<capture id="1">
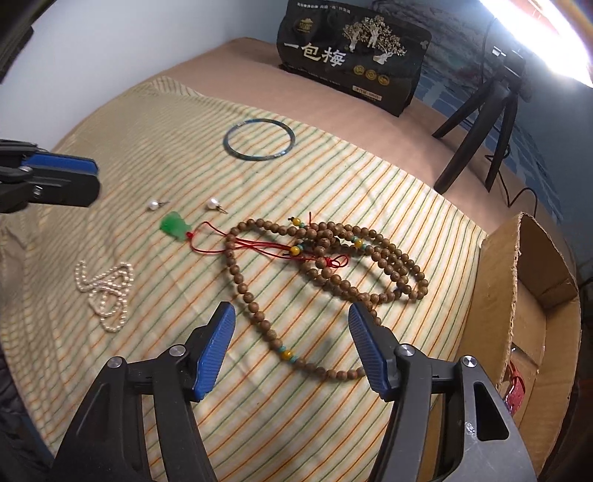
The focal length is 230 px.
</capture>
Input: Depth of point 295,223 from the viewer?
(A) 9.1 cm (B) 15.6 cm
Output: B
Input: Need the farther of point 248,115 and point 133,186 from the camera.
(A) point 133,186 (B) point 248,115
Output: B
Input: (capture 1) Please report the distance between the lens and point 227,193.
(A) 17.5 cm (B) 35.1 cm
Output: A
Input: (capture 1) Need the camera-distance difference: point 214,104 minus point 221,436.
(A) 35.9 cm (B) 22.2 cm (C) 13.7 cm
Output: C
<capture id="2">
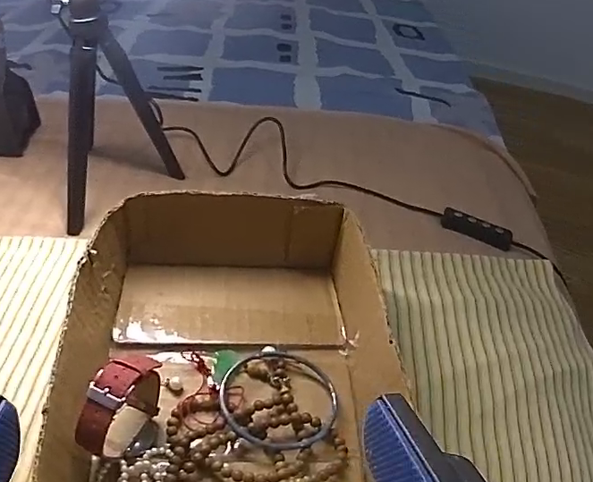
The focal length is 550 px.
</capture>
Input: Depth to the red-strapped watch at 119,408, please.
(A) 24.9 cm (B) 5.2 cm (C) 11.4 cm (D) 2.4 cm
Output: A
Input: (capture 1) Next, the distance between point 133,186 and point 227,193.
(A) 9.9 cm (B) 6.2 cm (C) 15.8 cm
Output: A
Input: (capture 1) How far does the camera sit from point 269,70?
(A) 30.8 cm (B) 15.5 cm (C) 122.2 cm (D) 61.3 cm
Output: A
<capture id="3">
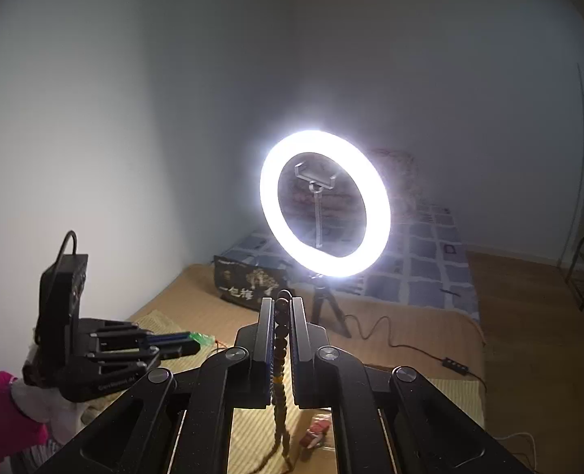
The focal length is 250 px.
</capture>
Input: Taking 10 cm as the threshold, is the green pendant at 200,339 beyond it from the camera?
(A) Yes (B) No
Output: A
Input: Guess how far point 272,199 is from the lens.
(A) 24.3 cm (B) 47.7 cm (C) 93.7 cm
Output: B
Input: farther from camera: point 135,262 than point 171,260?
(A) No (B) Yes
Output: A
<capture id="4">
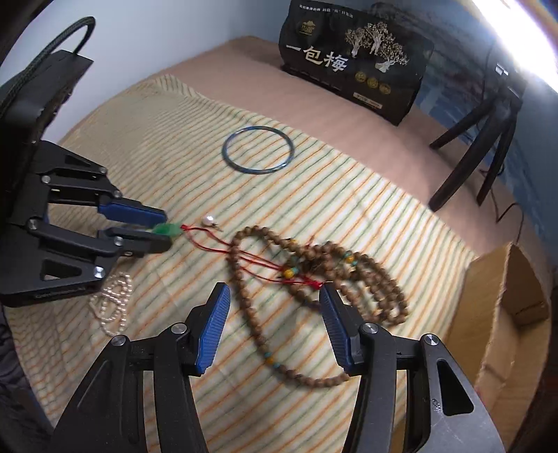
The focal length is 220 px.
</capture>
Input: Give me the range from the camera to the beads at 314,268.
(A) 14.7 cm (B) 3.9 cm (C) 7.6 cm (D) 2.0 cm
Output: A
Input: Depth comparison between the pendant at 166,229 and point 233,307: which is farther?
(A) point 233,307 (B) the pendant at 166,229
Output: B
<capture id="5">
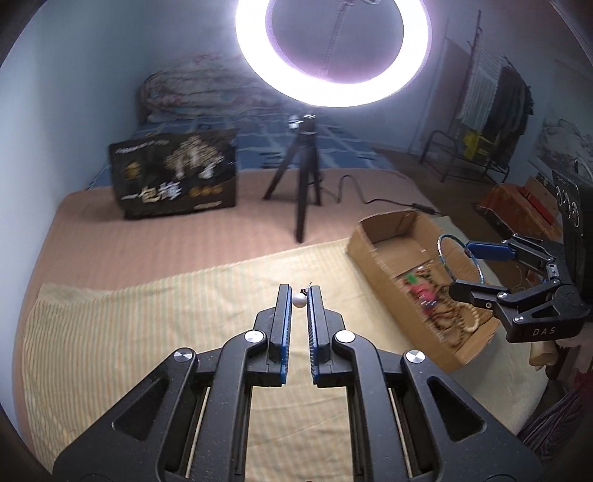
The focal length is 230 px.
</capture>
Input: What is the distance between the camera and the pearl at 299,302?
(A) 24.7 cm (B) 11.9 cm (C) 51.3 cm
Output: B
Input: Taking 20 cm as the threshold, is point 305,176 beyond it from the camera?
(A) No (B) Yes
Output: B
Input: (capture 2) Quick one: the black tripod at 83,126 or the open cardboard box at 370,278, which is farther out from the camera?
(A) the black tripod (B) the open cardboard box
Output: A
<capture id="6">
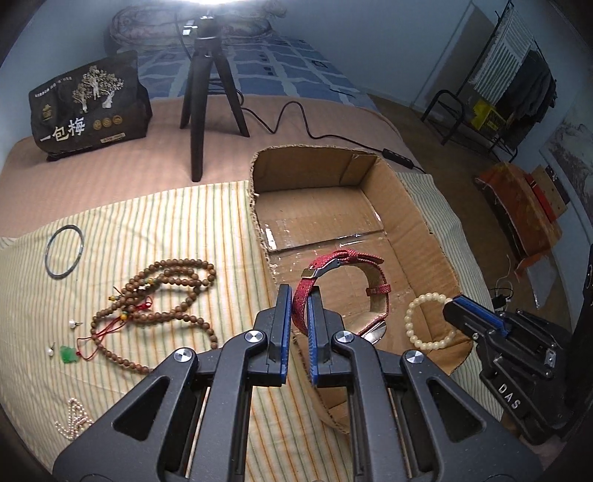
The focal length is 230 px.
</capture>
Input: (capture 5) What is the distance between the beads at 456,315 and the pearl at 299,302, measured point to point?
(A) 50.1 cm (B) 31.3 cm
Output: B
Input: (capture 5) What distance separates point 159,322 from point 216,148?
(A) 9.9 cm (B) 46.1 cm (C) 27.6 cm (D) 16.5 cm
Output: C
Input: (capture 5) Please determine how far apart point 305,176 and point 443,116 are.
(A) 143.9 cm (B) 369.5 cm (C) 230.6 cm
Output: C
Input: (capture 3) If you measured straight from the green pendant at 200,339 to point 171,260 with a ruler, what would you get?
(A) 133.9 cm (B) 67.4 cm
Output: B
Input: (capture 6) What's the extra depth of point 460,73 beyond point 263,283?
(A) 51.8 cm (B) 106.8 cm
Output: B
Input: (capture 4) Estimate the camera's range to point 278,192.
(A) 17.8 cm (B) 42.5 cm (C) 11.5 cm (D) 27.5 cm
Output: A
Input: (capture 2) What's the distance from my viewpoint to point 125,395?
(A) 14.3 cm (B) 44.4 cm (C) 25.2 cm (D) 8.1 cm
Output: C
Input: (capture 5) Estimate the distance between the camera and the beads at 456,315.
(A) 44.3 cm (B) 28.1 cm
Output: B
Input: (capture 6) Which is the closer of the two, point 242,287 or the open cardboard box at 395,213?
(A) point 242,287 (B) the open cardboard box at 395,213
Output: A
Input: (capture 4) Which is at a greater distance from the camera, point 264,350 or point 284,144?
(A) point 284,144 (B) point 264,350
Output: A
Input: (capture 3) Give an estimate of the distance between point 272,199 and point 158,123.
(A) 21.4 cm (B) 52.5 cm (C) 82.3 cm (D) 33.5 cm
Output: B
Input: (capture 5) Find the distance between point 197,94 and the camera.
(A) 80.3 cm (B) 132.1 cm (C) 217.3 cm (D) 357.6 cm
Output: A
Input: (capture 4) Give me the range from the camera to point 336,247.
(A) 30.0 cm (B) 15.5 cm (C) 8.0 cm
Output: B
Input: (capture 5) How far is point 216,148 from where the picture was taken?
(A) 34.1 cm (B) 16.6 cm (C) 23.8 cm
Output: A
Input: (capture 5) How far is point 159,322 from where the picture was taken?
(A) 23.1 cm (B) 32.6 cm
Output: A
